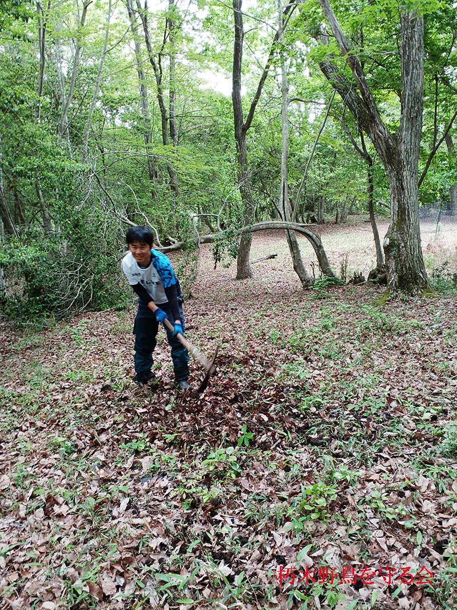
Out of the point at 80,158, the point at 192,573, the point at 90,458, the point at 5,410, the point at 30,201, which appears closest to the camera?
the point at 192,573

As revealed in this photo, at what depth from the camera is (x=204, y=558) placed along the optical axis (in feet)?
7.97

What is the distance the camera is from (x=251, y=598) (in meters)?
2.14

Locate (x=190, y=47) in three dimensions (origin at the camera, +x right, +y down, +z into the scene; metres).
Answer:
(-1.36, -9.22, 13.29)

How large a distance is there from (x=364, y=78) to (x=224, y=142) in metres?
12.0

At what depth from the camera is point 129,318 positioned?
860cm

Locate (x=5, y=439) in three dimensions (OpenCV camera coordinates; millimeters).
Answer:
(-2463, 1492, 4109)

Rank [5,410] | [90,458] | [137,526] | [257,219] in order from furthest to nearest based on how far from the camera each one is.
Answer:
[257,219], [5,410], [90,458], [137,526]

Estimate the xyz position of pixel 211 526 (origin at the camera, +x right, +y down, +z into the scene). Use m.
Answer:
(-0.12, 1.58, 2.65)

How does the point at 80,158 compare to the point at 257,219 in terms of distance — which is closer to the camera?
the point at 80,158

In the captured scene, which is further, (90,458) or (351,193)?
(351,193)

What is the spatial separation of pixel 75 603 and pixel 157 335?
4737 millimetres

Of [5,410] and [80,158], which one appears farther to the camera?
[80,158]

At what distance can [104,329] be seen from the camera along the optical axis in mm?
8023

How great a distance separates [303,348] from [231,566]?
3454 millimetres

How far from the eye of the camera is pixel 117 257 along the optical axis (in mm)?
9594

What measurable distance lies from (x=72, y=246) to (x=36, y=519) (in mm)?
7497

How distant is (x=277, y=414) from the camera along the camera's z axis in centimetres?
384

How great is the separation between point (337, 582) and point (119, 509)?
1656mm

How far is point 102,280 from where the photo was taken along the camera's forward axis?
9.79 meters

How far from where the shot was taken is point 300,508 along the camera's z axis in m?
2.66

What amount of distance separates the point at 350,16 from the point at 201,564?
8.14 meters

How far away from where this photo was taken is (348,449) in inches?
128
